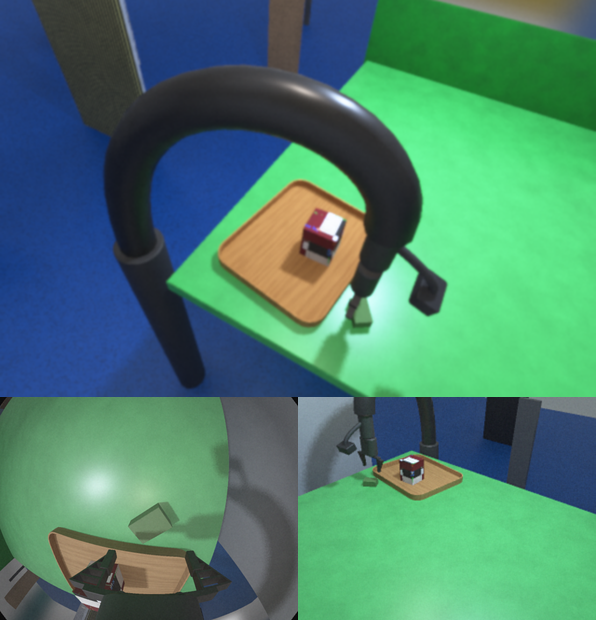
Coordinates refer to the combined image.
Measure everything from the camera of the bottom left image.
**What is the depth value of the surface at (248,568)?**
I'd say 310 mm.

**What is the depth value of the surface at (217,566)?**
I'd say 1169 mm.

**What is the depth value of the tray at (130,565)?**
I'd say 183 mm.

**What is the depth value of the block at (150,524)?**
I'd say 136 mm.

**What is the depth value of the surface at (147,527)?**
I'd say 138 mm.

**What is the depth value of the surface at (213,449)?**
I'd say 121 mm.

